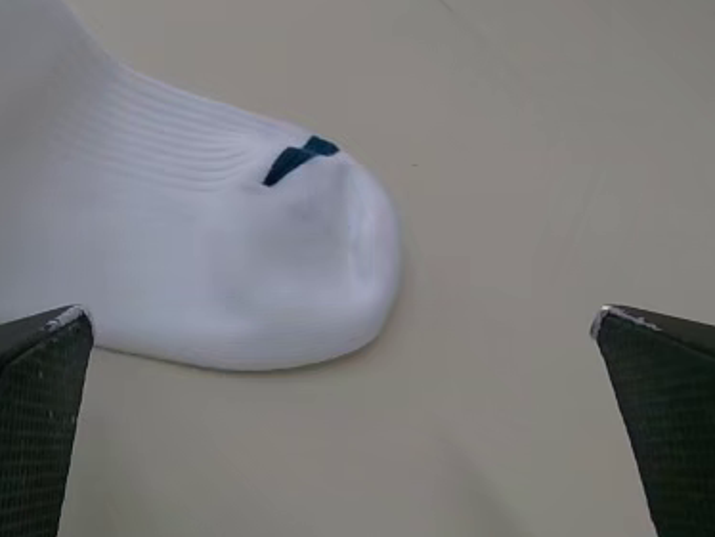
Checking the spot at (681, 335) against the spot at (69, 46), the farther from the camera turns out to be the spot at (69, 46).
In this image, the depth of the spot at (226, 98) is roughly 21.5 cm.
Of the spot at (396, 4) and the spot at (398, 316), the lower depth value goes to the spot at (398, 316).
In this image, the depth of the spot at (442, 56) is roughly 27.1 cm.
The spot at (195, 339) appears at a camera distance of 15.6 cm.
